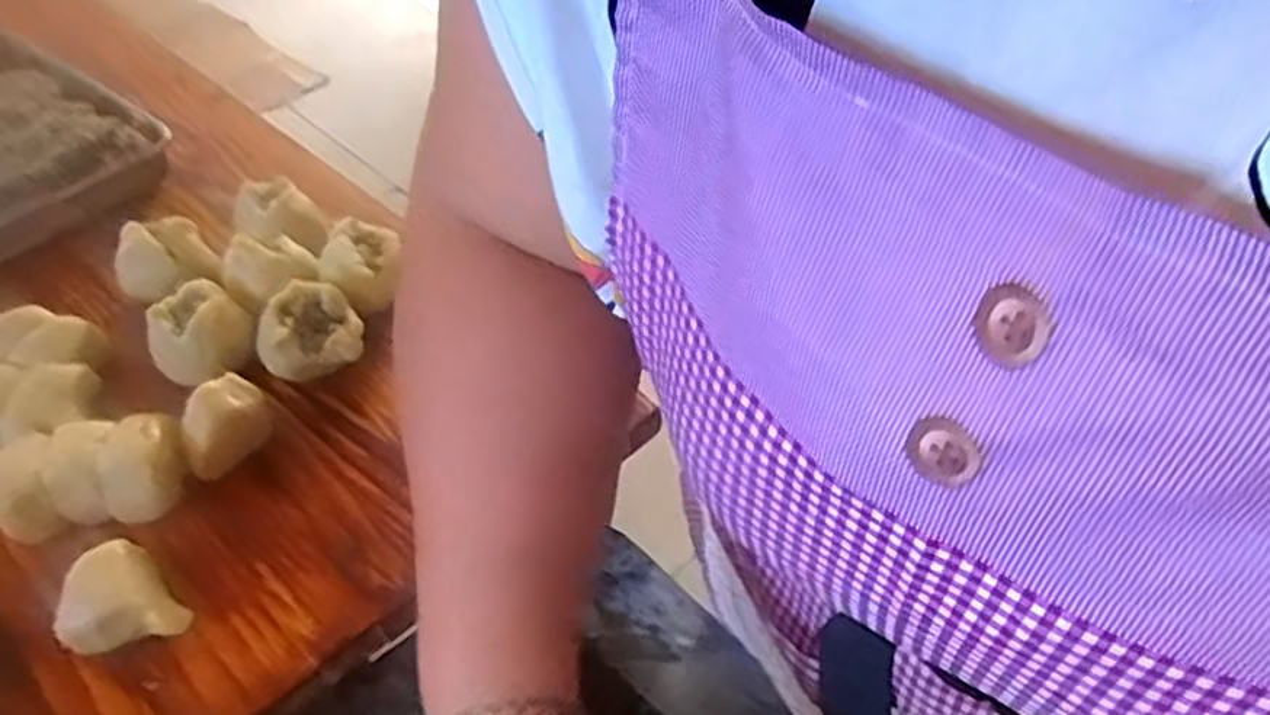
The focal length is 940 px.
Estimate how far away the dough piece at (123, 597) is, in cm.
56.4
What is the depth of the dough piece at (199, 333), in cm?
71.9
